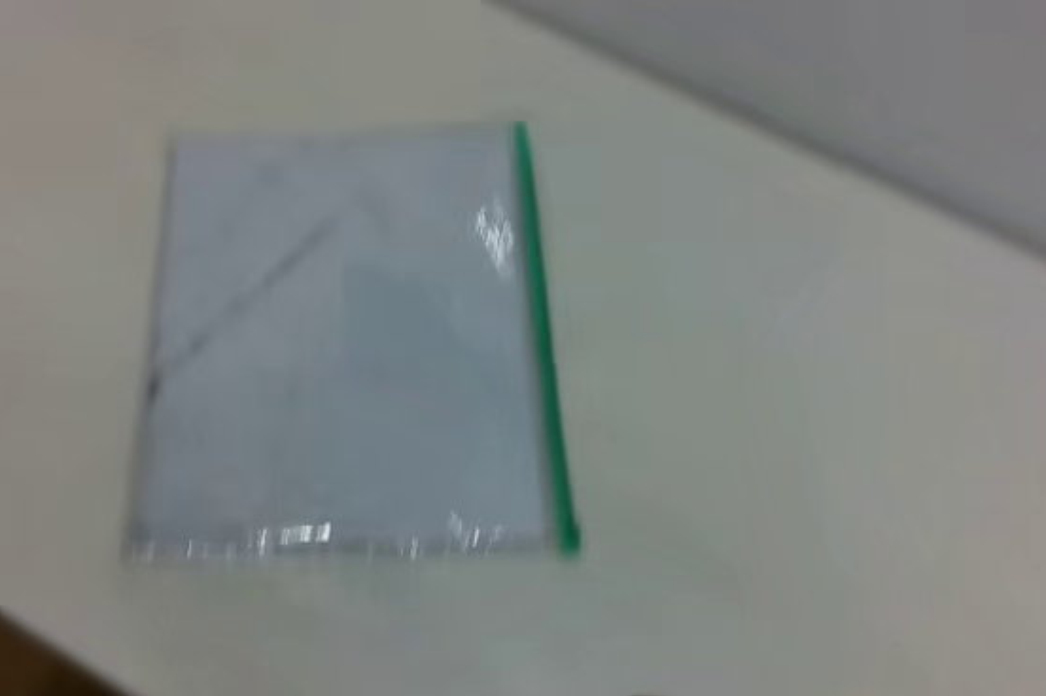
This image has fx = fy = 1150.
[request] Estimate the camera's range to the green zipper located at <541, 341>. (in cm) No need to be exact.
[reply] 69 cm
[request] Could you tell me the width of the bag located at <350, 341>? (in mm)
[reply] 234 mm
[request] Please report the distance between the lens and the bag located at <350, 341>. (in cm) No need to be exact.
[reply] 68 cm
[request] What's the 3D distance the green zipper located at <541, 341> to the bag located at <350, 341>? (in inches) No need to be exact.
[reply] 4 in
